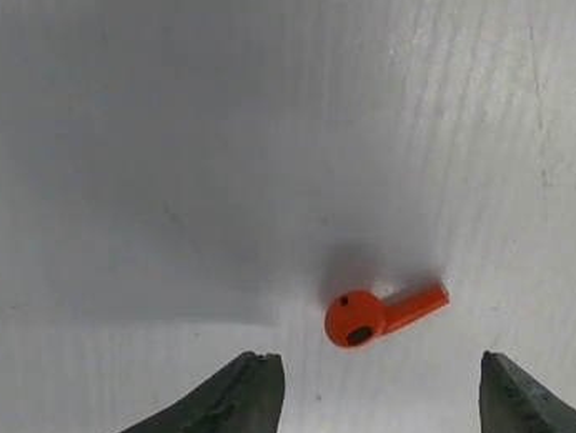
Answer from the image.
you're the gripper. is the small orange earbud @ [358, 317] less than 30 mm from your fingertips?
Yes.
